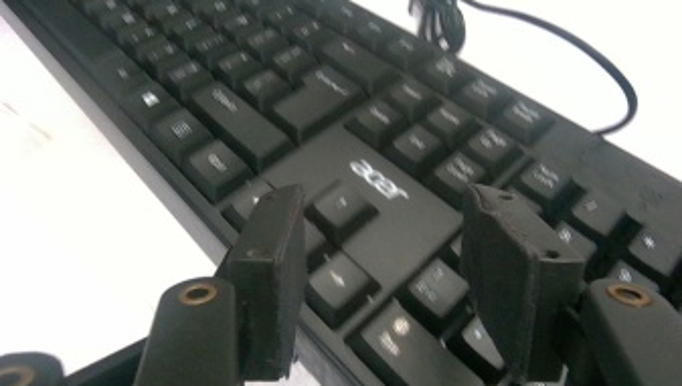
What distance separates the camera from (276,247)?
0.074 meters

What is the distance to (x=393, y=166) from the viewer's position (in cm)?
15.8

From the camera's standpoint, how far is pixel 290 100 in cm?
17.3

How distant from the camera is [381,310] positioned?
0.126 m

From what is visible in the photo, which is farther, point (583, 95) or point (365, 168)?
point (583, 95)

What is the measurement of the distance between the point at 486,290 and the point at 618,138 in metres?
0.146

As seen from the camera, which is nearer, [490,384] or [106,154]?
[490,384]

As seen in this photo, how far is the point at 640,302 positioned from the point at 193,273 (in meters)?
0.129

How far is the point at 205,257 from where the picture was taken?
0.155 m

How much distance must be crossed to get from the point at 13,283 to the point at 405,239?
13.3 centimetres

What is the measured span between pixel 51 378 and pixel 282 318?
0.033 metres

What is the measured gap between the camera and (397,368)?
0.370 feet

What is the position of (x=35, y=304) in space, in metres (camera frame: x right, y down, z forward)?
(-0.100, 0.037, 0.144)

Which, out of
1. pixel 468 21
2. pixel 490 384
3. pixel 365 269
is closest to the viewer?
pixel 490 384

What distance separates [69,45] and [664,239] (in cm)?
25.2

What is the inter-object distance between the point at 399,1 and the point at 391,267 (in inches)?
7.40

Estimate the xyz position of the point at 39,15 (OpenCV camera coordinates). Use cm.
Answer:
(-15.3, -9.0, 22.3)

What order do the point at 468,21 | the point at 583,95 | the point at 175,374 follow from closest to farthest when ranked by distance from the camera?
the point at 175,374
the point at 583,95
the point at 468,21

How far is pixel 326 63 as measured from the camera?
0.191 meters

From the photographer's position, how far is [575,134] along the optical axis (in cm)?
16.4

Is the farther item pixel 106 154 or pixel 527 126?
pixel 106 154

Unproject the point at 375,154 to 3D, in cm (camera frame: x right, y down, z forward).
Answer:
(1.3, -1.4, 16.1)

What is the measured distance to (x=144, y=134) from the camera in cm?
17.1
